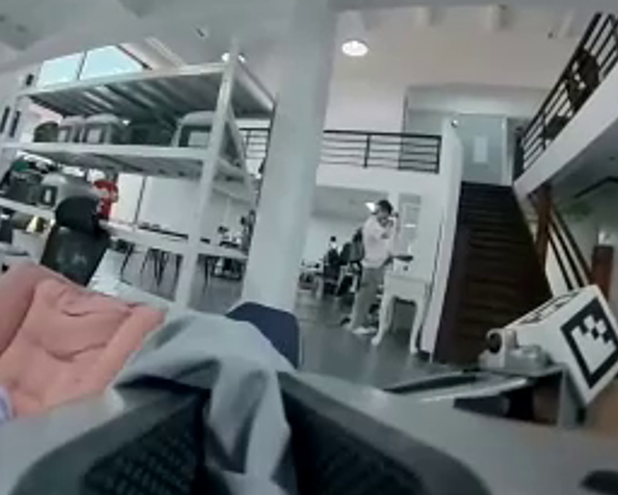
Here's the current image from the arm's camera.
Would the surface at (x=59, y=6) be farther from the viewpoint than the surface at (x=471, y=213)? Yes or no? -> No.
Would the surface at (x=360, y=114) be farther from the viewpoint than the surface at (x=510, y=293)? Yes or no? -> Yes.
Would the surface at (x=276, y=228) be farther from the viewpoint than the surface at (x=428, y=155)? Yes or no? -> No.
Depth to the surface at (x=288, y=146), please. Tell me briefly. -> The distance between the lens and the surface at (x=288, y=146) is 1.85 meters.
